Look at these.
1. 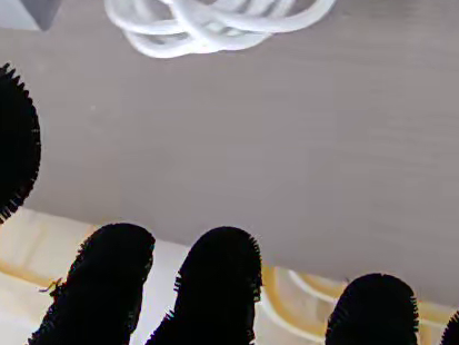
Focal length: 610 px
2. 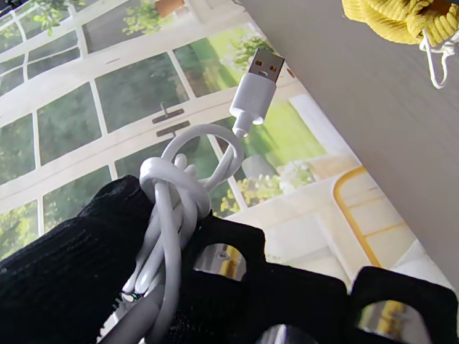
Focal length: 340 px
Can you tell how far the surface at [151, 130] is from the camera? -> 65.1 centimetres.
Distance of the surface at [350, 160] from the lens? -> 58.4 centimetres.
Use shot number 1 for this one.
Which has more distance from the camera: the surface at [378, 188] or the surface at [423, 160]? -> The surface at [378, 188].
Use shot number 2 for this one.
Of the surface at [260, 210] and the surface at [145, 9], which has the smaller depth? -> The surface at [260, 210].
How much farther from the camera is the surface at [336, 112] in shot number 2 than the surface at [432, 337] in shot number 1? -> 8.3 centimetres.
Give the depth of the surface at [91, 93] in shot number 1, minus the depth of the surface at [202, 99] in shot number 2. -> -36.7 centimetres.
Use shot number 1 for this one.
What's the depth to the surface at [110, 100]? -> 31.7 centimetres.
